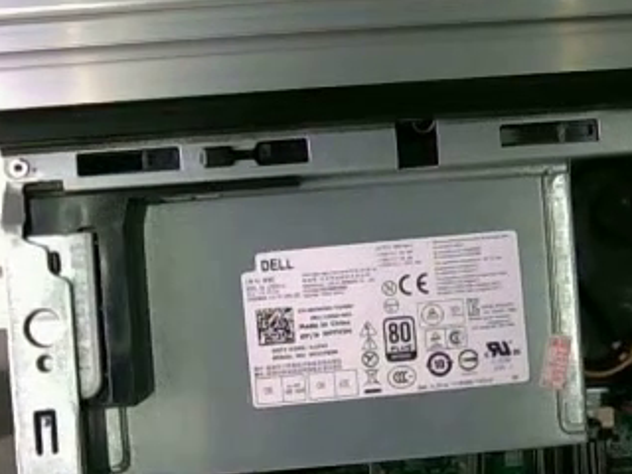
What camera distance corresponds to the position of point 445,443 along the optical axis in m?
0.216

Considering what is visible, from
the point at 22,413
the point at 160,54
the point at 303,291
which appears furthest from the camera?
the point at 160,54

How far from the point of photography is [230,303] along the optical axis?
214mm

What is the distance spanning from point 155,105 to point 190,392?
77 millimetres

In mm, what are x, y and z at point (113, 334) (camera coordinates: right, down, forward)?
(-53, 25, 201)

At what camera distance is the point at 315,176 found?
21.1cm

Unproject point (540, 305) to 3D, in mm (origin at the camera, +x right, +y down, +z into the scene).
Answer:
(63, 19, 219)

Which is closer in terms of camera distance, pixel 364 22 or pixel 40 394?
pixel 40 394

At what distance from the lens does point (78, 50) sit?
1.225ft

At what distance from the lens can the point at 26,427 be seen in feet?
0.639

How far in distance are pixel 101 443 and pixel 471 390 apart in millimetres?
103

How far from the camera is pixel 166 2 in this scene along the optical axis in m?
0.376

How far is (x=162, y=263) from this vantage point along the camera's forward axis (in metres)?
0.214

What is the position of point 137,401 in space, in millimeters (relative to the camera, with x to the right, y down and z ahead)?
(-47, 44, 203)

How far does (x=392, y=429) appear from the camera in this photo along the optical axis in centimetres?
21.5

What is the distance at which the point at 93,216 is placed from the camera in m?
0.203

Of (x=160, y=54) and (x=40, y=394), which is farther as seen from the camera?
(x=160, y=54)

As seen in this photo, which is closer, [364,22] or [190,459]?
[190,459]

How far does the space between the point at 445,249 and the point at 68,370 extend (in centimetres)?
10.6

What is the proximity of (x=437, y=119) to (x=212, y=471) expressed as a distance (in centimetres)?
11.3

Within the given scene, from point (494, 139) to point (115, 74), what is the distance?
0.221 meters

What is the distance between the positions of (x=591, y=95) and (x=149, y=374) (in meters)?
0.140

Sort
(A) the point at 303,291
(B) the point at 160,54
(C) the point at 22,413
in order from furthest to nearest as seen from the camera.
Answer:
1. (B) the point at 160,54
2. (A) the point at 303,291
3. (C) the point at 22,413
